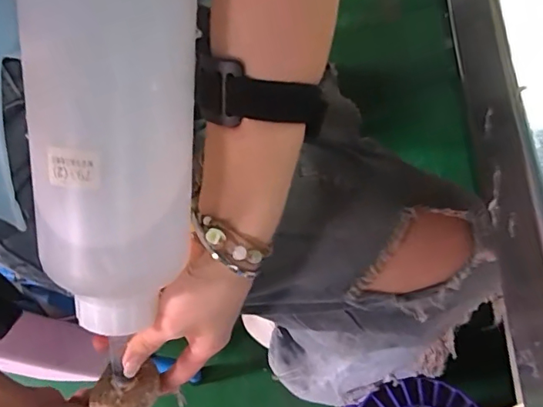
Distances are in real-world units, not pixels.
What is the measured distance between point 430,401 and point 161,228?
561 mm

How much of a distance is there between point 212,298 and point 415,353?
35.9 centimetres

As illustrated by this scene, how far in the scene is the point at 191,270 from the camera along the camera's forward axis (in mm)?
298

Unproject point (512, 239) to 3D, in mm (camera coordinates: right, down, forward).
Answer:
(100, 16, 223)

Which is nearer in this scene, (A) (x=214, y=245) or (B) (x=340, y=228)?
(A) (x=214, y=245)

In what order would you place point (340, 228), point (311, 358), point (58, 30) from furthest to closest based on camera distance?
point (311, 358), point (340, 228), point (58, 30)

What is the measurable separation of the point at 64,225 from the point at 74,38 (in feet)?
0.32

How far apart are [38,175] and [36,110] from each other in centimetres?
3.5

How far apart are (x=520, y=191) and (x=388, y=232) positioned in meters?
0.15

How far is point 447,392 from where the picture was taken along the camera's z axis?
2.296 ft

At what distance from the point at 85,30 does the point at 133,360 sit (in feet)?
0.68

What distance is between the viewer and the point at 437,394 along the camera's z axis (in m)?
0.70

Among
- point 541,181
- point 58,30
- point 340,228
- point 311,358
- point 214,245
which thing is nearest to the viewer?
point 541,181

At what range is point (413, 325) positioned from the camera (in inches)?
17.01

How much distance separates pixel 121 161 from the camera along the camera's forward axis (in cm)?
27.1

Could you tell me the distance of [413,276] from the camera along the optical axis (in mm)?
384

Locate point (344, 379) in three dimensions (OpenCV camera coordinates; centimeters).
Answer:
(10.0, 24.6, 68.6)

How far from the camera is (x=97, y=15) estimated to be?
25.6 cm

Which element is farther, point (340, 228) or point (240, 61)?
point (340, 228)

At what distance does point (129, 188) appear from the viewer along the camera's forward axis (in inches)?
10.77

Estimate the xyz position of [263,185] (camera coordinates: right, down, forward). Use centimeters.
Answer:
(-0.6, -1.0, 29.2)

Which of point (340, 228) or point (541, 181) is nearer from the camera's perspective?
point (541, 181)

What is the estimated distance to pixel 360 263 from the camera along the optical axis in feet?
1.20
